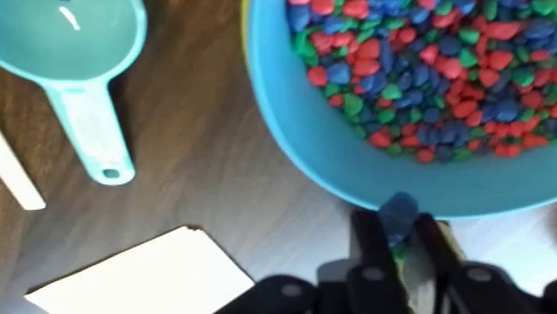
Operator: What's the depth of the surface at x=473, y=140 in this frame (cm)?
Robot: From the lens, the surface at x=473, y=140 is about 23.4 centimetres away.
Operator: What's the depth of the surface at x=301, y=97 in this frame (cm)?
Robot: From the lens, the surface at x=301, y=97 is about 20.7 centimetres away.
Operator: What's the depth of the surface at x=6, y=221 in this frame (cm)?
Robot: From the lens, the surface at x=6, y=221 is about 31.2 centimetres away.
Operator: What's the depth of the surface at x=396, y=136 in this frame (cm)?
Robot: From the lens, the surface at x=396, y=136 is about 23.4 centimetres away.
Operator: What's the depth of the surface at x=138, y=242 in this frame (cm)?
Robot: From the lens, the surface at x=138, y=242 is about 33.9 centimetres away.
